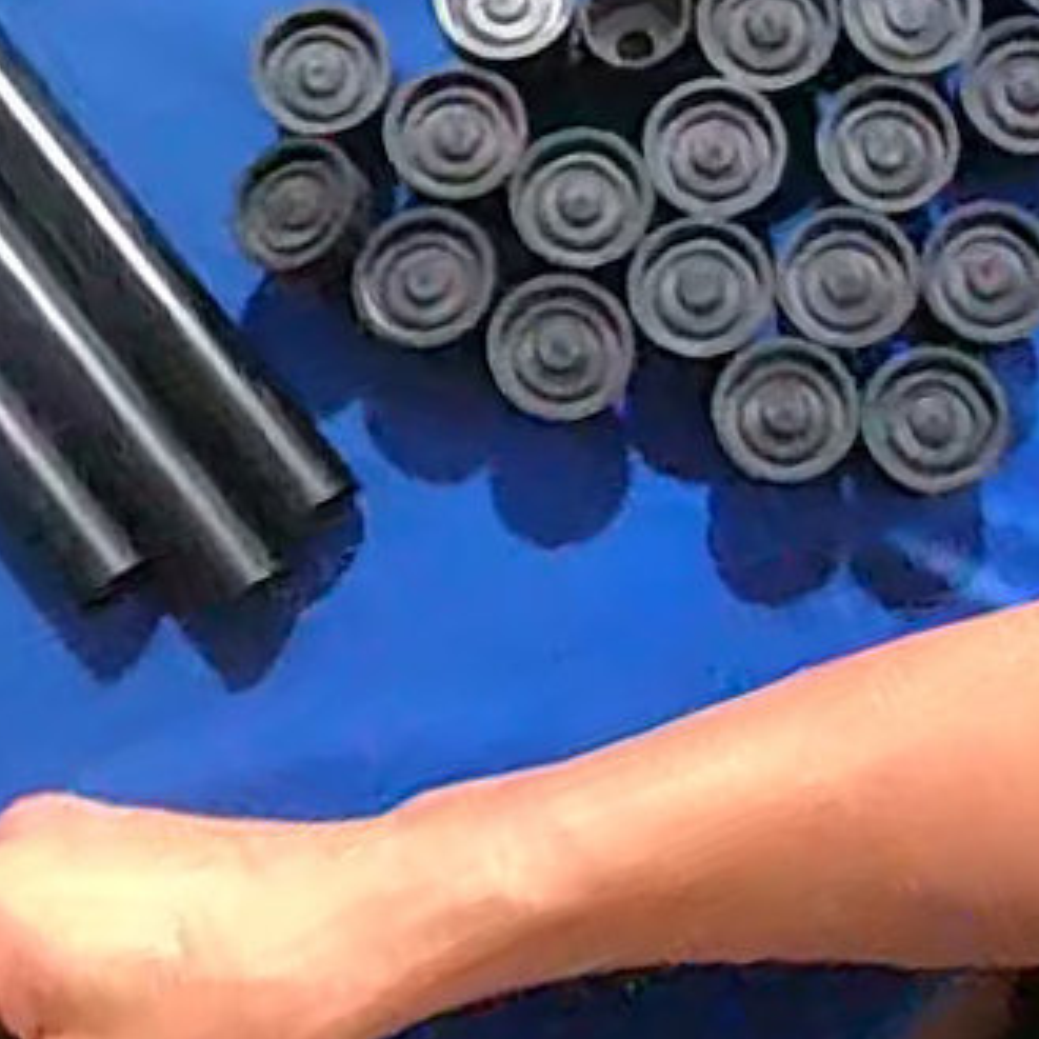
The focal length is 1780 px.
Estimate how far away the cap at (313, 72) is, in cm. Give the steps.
Edges: (250, 72), (394, 72)
Physical size: about 3.8 cm
Apparent size = 394 - 250 = 144 px
Distance from the camera = focal length * physical size / apparent size = 1780 * 3.8 / 144 = 47.0 cm
